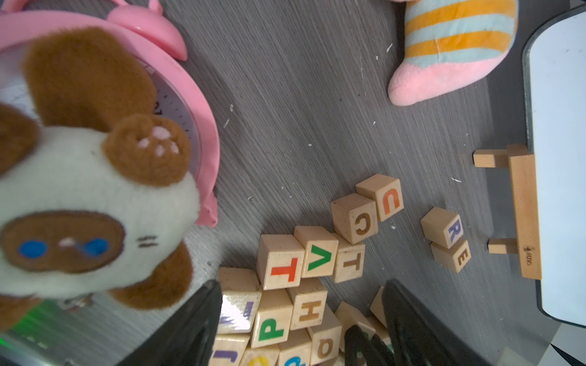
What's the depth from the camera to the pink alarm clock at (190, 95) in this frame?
10 cm
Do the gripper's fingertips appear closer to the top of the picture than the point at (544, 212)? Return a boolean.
false
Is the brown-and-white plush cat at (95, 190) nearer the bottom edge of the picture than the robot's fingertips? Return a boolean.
false
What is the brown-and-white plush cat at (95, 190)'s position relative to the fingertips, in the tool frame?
left 7 cm, up 5 cm and back 0 cm
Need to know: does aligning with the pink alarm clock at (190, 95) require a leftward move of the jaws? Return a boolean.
true
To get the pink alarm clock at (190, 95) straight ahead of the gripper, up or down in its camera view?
up
